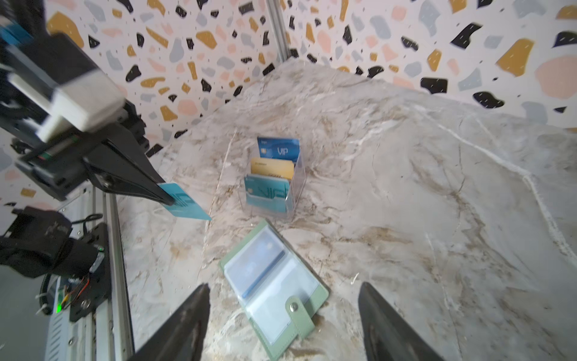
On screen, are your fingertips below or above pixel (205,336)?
above
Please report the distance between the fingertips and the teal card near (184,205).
6.5 inches
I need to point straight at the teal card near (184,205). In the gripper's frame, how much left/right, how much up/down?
4.1 inches left and 1.4 inches down
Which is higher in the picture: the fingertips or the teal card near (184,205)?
the teal card near (184,205)
